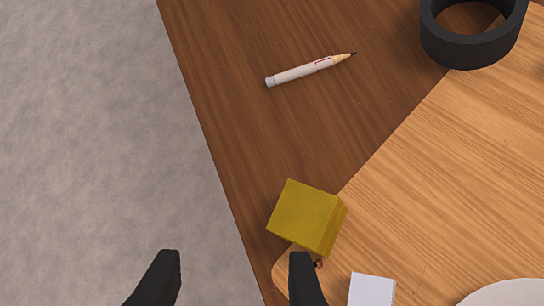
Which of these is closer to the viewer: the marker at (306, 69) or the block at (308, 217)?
Comparing how far the marker at (306, 69) and the block at (308, 217) are from the camera, the nearer is the block.
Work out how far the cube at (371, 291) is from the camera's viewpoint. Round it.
Along the camera's viewing axis, the cube at (371, 291) is 14 in out.
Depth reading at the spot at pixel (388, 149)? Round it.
The camera sees the spot at pixel (388, 149) at a depth of 17 in.
